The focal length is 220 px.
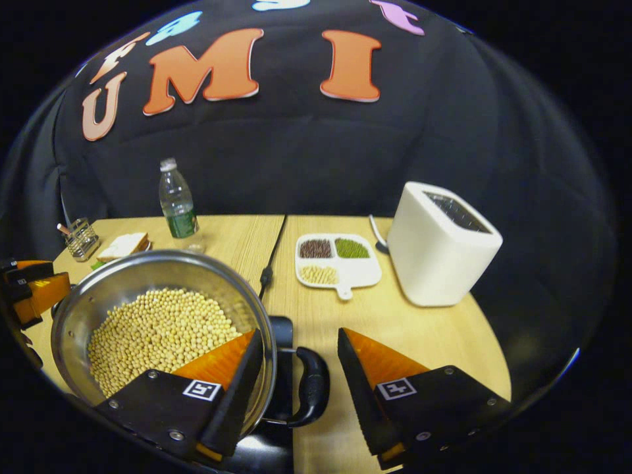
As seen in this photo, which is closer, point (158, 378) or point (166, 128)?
point (158, 378)

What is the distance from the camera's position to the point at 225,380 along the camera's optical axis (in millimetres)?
71

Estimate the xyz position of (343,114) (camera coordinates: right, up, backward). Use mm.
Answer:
(81, 373, -493)

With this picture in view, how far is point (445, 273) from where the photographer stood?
276 mm

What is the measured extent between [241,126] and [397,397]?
2.084 ft

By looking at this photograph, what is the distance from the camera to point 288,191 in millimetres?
626

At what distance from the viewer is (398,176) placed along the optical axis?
618 millimetres

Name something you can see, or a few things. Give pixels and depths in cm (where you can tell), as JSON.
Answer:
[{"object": "black cable", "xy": [274, 253]}, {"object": "white toaster", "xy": [440, 244], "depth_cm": 26.1}, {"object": "pot", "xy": [94, 296]}, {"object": "wooden table", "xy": [422, 329]}, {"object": "black induction cooktop", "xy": [282, 330]}]

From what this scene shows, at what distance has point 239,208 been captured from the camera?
0.643 m

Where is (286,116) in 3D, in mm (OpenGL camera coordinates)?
(-68, 362, -489)

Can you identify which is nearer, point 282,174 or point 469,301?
point 469,301

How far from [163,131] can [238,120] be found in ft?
0.801

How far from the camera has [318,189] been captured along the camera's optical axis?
2.064ft

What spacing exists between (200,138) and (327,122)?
1.153 feet

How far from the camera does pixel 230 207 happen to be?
0.636m

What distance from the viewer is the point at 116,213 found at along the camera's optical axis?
581 mm

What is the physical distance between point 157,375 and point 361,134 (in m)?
0.650
